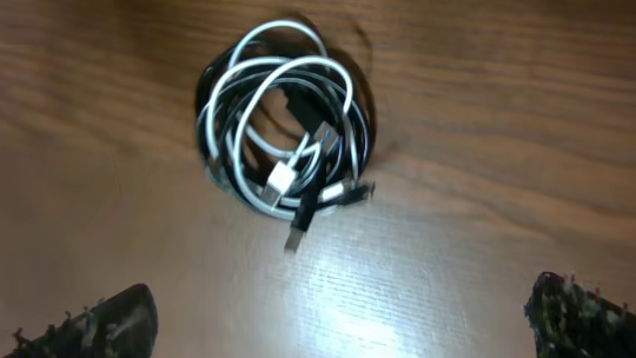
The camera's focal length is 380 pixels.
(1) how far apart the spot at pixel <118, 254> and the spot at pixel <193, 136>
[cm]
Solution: Roughly 11.8cm.
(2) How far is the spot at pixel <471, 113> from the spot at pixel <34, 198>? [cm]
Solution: Roughly 33.3cm.
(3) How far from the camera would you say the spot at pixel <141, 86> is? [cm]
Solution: Roughly 26.4cm.
